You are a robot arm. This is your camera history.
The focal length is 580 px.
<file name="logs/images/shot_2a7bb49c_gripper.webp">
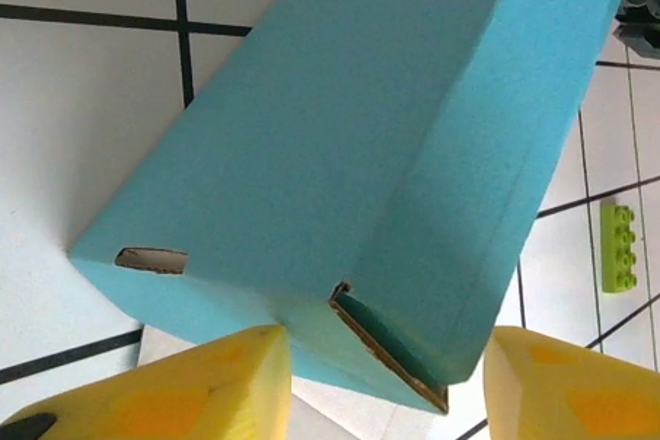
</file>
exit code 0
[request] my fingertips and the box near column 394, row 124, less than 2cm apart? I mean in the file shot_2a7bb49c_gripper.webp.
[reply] No.
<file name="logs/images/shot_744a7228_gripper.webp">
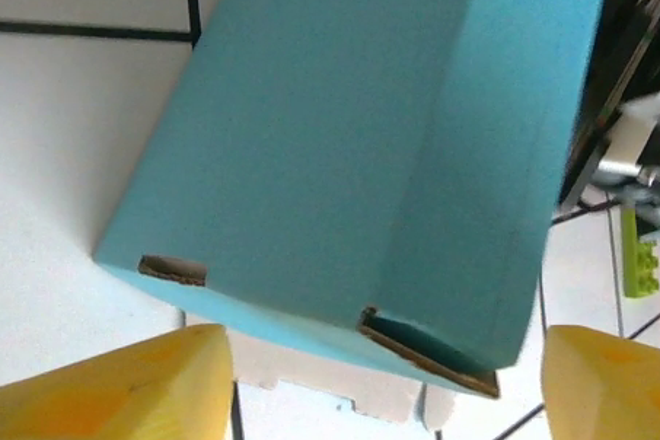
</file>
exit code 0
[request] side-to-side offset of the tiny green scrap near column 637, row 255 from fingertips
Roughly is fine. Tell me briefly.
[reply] My estimate is 19cm right.
